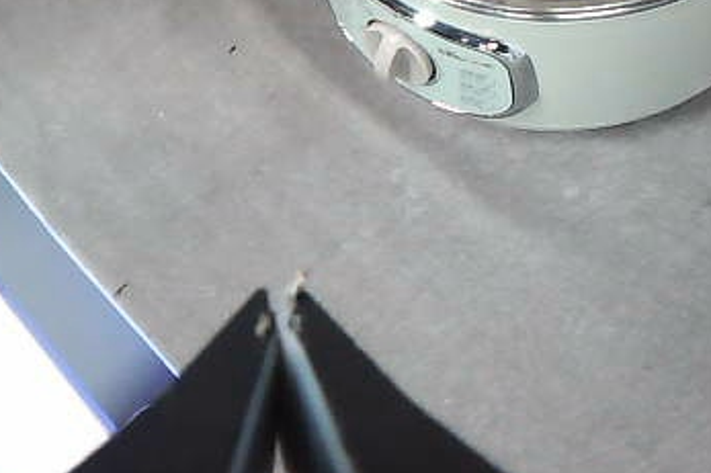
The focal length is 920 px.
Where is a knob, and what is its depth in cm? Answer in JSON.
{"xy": [398, 56], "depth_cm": 43.2}
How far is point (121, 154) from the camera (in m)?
0.55
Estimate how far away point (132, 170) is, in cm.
54.7
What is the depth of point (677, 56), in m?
0.41
